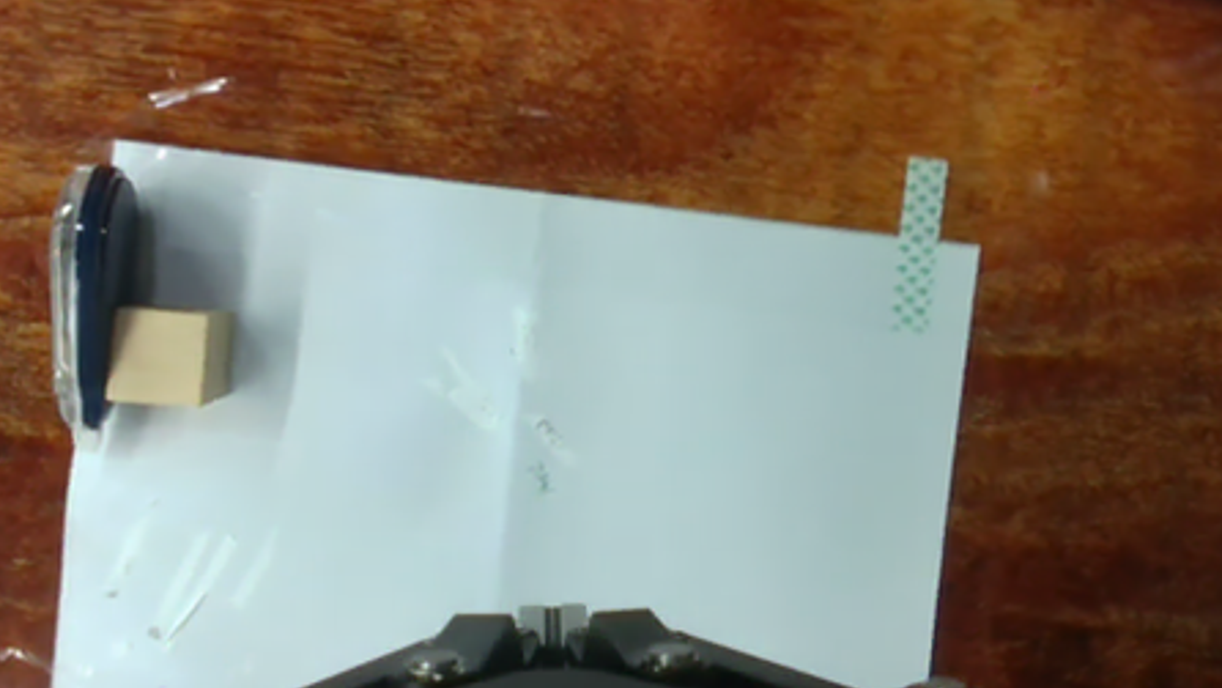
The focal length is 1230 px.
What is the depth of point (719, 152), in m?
0.423
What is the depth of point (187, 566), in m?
0.427
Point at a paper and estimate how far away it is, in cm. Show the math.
Location: (582, 404)
Endpoints: (103, 446), (941, 547)
Size in pixels = sqrt((941 - 103)^2 + (547 - 446)^2) = 844 px
Actual size ≈ 28.9 cm
Distance from the camera = focal length * actual size / size in pixels = 1230 * 28.9 / 844 = 42.1 cm
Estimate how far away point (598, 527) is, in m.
0.426
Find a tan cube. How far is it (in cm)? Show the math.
Location: (173, 344)
Endpoints: (114, 355), (229, 359)
Size in pixels = sqrt((229 - 114)^2 + (359 - 355)^2) = 115 px
Actual size ≈ 3.6 cm
Distance from the camera = focal length * actual size / size in pixels = 1230 * 3.6 / 115 = 38.5 cm
